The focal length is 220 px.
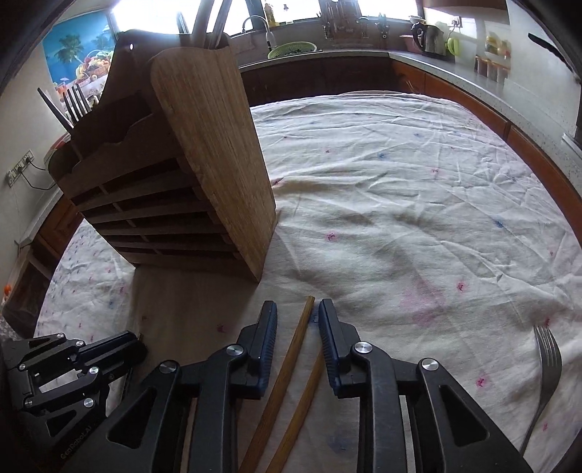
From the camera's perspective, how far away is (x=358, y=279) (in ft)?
0.435

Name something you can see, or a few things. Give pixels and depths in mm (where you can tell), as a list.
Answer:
- holder [204,146]: 80 mm
- metal fork [547,358]
- kettle [431,36]

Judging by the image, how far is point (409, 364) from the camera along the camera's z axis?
6.9 centimetres

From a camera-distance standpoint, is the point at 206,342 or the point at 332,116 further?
the point at 332,116

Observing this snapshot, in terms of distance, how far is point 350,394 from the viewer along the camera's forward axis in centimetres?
6.3

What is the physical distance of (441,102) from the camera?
0.292 metres

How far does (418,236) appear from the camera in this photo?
14.2 cm

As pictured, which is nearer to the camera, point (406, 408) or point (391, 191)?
point (406, 408)

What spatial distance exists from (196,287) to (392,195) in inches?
6.64

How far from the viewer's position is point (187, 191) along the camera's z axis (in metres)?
0.089

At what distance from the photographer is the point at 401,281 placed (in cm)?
12.6

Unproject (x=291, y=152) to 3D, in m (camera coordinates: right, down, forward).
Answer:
(-0.005, -0.111, 0.238)

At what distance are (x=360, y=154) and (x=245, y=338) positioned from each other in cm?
20.4

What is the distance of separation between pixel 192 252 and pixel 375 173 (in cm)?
16.8

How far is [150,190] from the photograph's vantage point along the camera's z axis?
8.7 centimetres

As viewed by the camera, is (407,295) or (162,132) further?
(407,295)

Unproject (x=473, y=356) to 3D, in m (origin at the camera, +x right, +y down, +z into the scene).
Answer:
(0.101, 0.061, 0.087)

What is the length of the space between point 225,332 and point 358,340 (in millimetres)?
83
